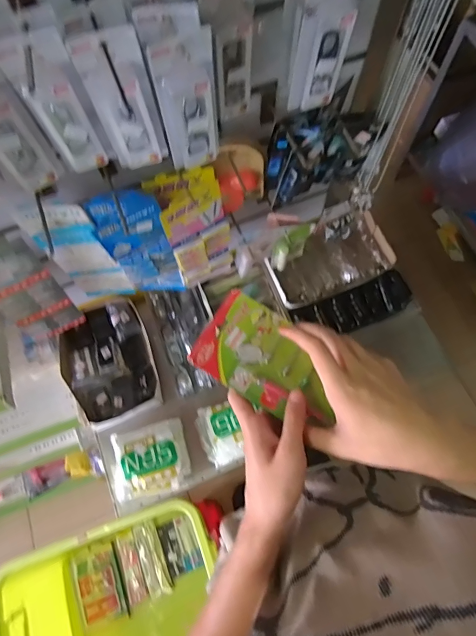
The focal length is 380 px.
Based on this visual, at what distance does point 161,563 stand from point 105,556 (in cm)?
16.5

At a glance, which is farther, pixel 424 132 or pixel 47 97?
pixel 424 132

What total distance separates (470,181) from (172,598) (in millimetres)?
1863

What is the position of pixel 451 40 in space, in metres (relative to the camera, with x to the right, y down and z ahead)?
(0.770, -0.996, 1.384)

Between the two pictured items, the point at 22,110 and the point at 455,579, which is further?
the point at 22,110

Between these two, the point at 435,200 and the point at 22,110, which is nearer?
the point at 22,110

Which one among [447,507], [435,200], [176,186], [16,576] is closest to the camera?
[447,507]

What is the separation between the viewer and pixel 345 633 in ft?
0.828

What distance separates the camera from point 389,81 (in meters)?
0.526

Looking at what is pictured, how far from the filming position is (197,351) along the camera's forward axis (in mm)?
414

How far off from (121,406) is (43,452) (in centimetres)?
49.6

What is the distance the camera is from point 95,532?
1.127 metres

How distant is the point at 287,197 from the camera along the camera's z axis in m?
0.610

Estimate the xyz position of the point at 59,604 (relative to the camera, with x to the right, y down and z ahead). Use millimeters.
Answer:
(-498, 798, 1071)

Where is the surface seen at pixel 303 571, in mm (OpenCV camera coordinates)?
(60, 232, 352)

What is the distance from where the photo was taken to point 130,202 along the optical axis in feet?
1.755

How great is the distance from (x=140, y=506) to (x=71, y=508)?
100.1 cm

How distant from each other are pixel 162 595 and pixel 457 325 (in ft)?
5.908

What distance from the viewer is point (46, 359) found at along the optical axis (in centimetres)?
90.3

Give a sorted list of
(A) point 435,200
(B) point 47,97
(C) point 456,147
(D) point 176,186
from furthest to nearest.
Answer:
(A) point 435,200
(C) point 456,147
(D) point 176,186
(B) point 47,97

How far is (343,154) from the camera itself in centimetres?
61.3

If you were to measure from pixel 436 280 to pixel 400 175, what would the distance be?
22.59 inches

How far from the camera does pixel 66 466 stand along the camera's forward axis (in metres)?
1.412
